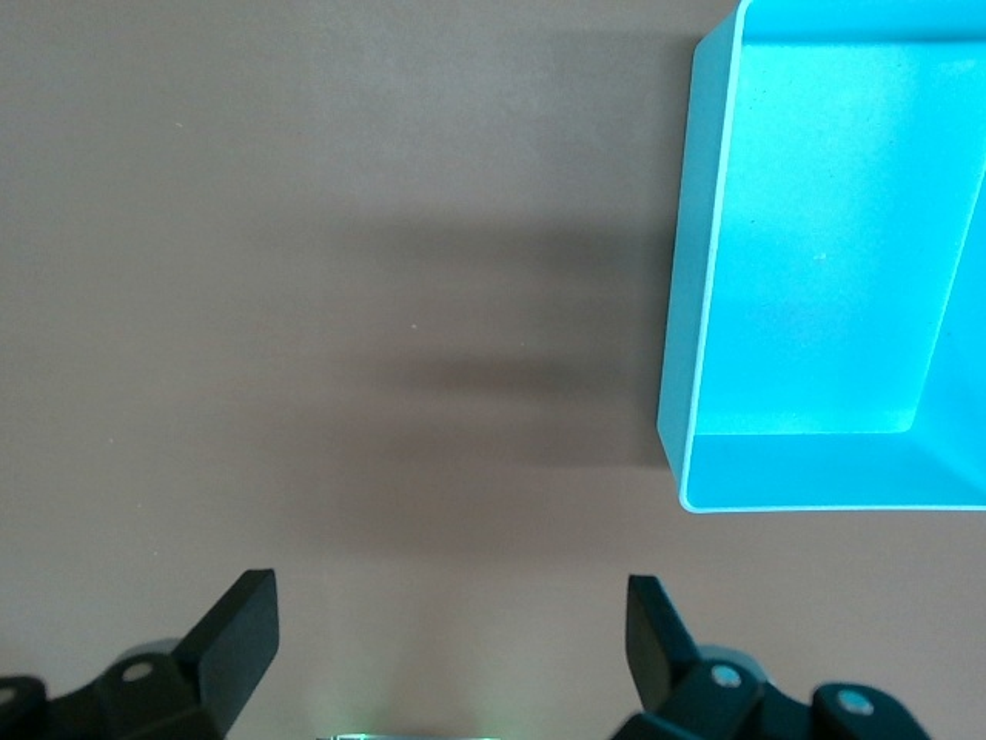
How far ahead of your fingertips is the box near (686, 309), counting only the way the gripper faces (meters)? Answer in a sentence.
=> The forward offset of the box near (686, 309) from the gripper's fingertips along the tool axis is 0.252 metres.
Should the end effector go left or right so it's aligned with the box near (686, 309)? Answer in a sentence.
=> Horizontally, the box near (686, 309) is offset from the gripper to the right.
According to the camera on the gripper, do we move up or down to point at the box near (686, 309)? Answer in a sentence.
=> In the camera picture, the jaws need to travel toward the box near (686, 309) by going up.
